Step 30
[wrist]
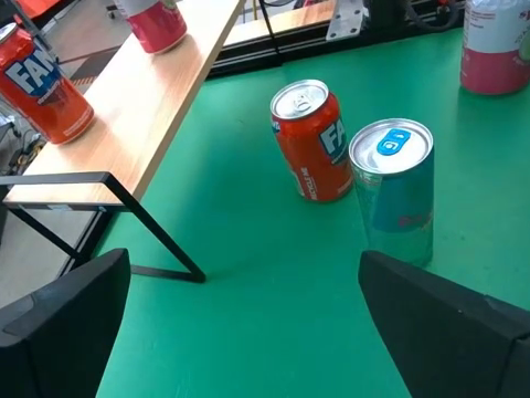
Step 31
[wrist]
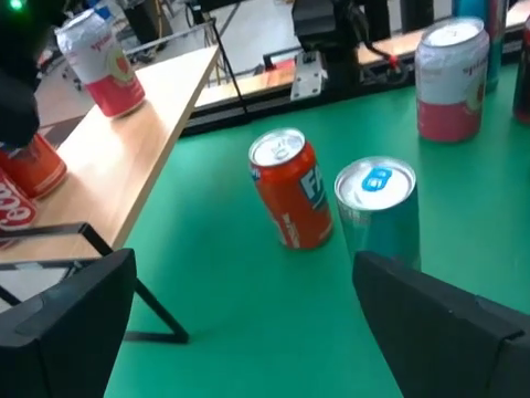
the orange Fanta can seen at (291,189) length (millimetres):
130
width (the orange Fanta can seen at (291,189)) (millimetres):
60
